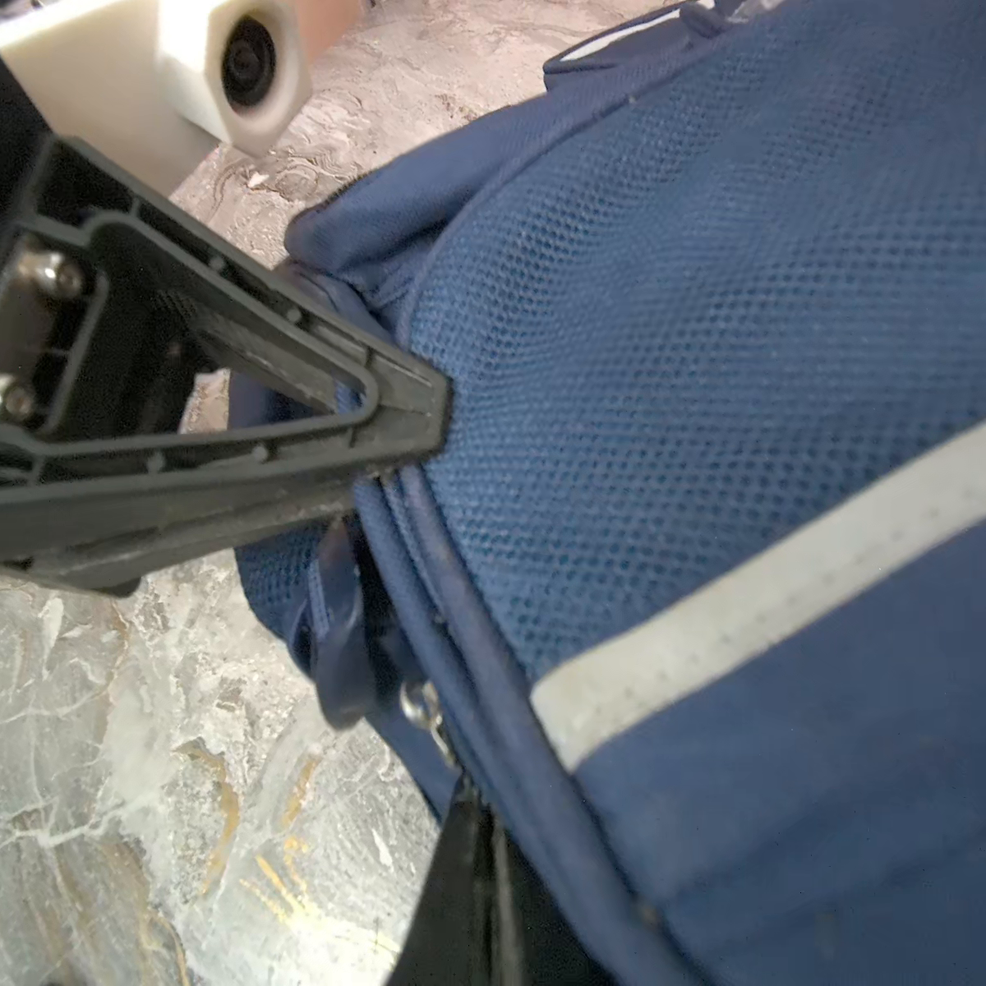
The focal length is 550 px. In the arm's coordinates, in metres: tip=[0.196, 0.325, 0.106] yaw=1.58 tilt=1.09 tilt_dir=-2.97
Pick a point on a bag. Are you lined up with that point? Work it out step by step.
Bag: at (834, 580)
Where the gripper would land, going straight down: (574, 834)
Offset right in the image ≈ 0.054 m
Offset up in the image ≈ 0.017 m
Image right, in the arm's axes = (cos(yaw), sin(yaw)) = (cos(1.58), sin(1.58)) = (-0.009, 1.000)
Image up, in the arm's axes = (-sin(yaw), cos(yaw)) = (-1.000, -0.009)
Move = offset right × image right + offset up × image up = 0.054 × (-0.009, 1.000) + 0.017 × (-1.000, -0.009) = (-0.017, 0.054) m
New position = tip + move = (0.196, 0.325) + (-0.017, 0.054) = (0.179, 0.379) m
Distance to move = √((-0.017)² + 0.054²) = 0.057 m
Lined up (within 0.02 m)? 0.057 ≥ 0.02, so no
